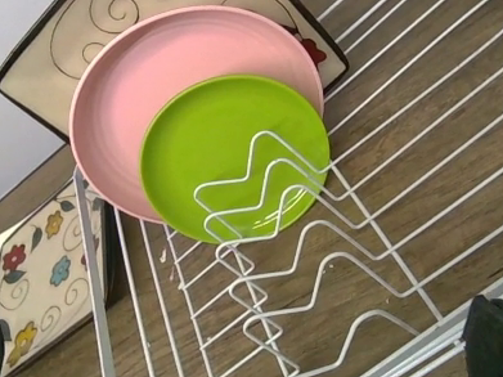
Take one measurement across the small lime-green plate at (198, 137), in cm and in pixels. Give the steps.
Physical size ≈ 14.7 cm
Edges: (163, 218), (300, 97)
Size in the image = √((300 − 163)² + (218 − 97)²) = 183 px
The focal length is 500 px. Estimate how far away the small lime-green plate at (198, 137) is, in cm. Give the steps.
Distance = focal length × physical size ÷ size in the image = 500 × 14.7 ÷ 183 = 40.2 cm
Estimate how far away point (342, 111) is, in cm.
44.9
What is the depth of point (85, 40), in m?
0.385
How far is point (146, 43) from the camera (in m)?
0.358
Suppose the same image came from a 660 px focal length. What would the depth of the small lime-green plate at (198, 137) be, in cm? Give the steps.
Distance = focal length × physical size ÷ size in the image = 660 × 14.7 ÷ 183 = 53.0 cm
